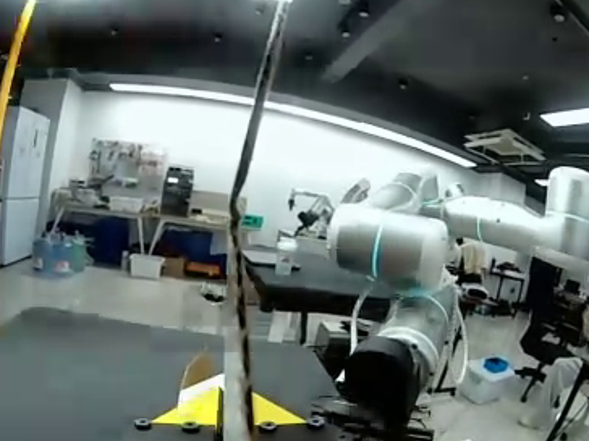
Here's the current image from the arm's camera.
Query: How far is point 206,70 beyond point 470,289 as seen from the camera? Round it.
Result: 238 cm behind.
Query: How far is point 222,76 located from point 172,252? Round it.
Result: It's about 257 cm.
Query: Checking: how far is point 216,71 from my camera right now? Round it.
Result: I'd say 445 cm.
Query: What is the depth value of point 235,141? Round it.
Result: Around 484 cm.
